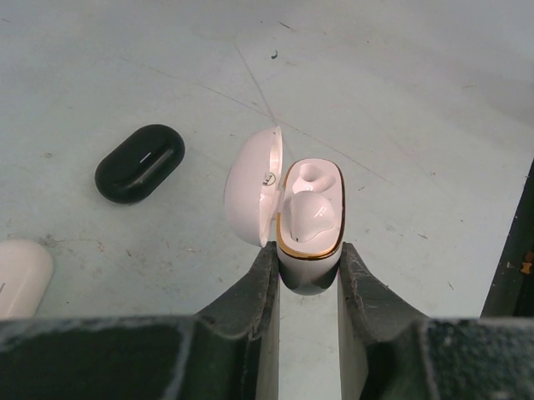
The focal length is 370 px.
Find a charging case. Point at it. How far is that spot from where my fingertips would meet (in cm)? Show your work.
Where the fingertips would meet: pixel (314, 249), depth ≈ 14.9 cm
Charging case: pixel (301, 201), depth ≈ 11.7 cm
Ahead = object depth - fingertip depth = 11.7 - 14.9 = -3.2 cm
Right of the fingertips ≈ -0.4 cm
Down from the fingertips ≈ -1.9 cm
Distance = sqrt(ahead^2 + right^2 + down^2) = sqrt((-3.2)^2 + (-0.4)^2 + (-1.9)^2) = 3.7 cm
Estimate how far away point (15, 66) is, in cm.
30.4
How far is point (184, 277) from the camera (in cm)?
23.5
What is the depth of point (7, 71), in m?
0.301
